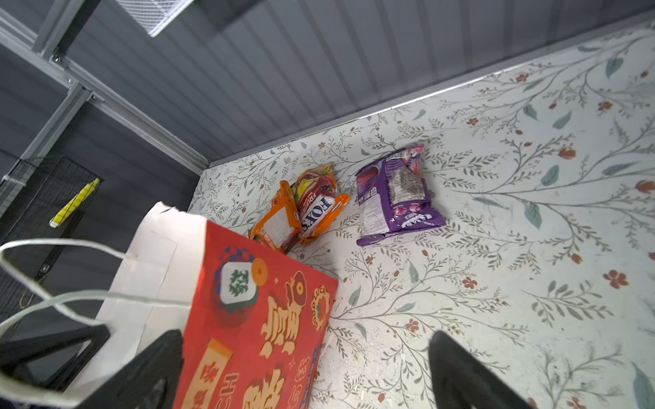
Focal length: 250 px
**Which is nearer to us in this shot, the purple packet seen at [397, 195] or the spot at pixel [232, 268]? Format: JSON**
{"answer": "spot at pixel [232, 268]"}

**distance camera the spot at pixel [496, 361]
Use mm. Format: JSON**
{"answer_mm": 299}

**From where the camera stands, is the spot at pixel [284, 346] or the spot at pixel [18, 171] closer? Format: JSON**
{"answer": "spot at pixel [284, 346]"}

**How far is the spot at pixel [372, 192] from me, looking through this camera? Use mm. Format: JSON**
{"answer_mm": 429}

